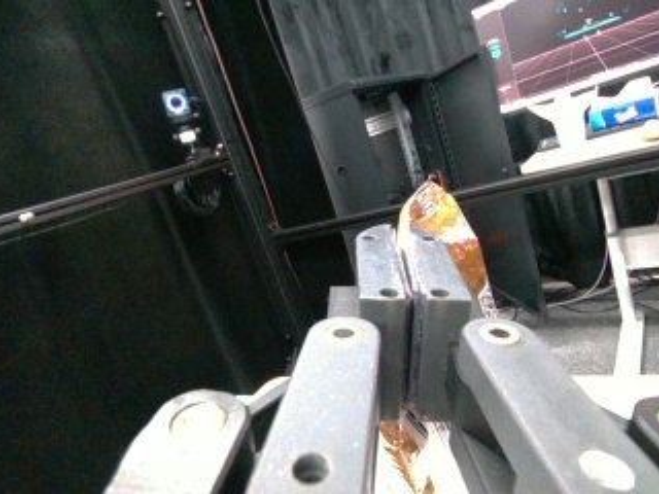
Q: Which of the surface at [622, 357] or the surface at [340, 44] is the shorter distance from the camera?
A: Pretty sure it's the surface at [622, 357].
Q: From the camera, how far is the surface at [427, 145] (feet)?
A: It's roughly 6.7 ft from the lens.
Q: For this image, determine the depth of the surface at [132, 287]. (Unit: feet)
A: The depth is 4.2 ft.
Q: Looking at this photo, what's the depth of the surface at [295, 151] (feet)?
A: About 4.9 ft from the camera.
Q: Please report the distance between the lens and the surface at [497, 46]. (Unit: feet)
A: 4.6 ft, roughly.
